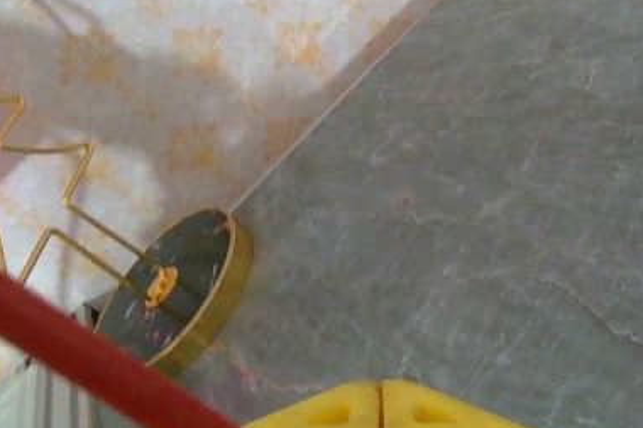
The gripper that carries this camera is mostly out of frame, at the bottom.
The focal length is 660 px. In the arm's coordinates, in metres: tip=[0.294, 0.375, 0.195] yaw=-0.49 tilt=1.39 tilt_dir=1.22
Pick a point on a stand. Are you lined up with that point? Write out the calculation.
Stand: pixel (181, 290)
Going straight down, the gripper lands: below the picture
Gap right in the picture ~ -0.294 m
Gap up in the picture ~ 0.273 m
Picture right, in the arm's axes = (cos(yaw), sin(yaw)) = (cos(-0.49), sin(-0.49)) = (0.882, -0.471)
Picture up, in the arm's axes = (-sin(yaw), cos(yaw)) = (0.471, 0.882)
Move = gap right * picture right + gap up * picture up = -0.294 * (0.882, -0.471) + 0.273 * (0.471, 0.882) = (-0.131, 0.379) m
New position = tip + move = (0.294, 0.375) + (-0.131, 0.379) = (0.163, 0.754) m
Length of the move = sqrt((-0.131)**2 + 0.379**2) = 0.401 m
Lined up (within 0.02 m)? 0.401 >= 0.02, so no
